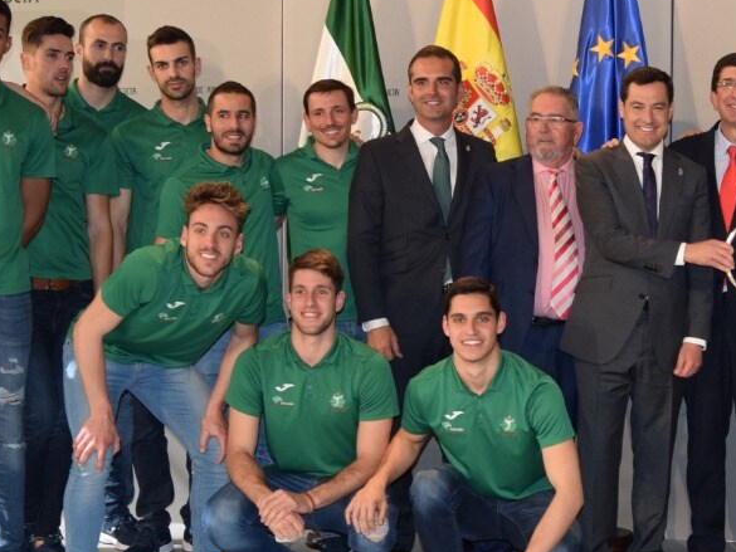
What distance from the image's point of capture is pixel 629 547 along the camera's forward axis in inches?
170

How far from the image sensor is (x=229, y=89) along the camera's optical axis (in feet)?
14.6

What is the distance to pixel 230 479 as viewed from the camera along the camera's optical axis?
12.4 ft

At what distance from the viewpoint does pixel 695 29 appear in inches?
194

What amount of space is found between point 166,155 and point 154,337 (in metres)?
0.91

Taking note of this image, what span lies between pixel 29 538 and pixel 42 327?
0.66m

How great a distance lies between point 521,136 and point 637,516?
1.59 metres

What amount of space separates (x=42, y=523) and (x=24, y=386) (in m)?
0.78

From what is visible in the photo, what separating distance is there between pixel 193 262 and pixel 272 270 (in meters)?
0.70

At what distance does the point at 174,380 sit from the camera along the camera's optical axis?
156 inches

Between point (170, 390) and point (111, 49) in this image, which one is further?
point (111, 49)

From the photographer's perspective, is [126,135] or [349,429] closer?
[349,429]

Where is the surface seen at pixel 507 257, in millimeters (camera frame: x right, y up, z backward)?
(419, 56, -4158)

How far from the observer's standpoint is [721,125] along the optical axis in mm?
4119

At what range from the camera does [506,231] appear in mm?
4160

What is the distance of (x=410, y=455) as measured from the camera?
3.71m

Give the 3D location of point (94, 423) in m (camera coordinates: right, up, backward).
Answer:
(-0.70, -0.38, -3.73)

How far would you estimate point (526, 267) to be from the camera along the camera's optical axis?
13.6ft

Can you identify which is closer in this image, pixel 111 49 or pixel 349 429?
pixel 349 429

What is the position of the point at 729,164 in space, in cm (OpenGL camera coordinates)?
(108, 34, -408)

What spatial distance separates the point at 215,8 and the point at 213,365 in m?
1.76
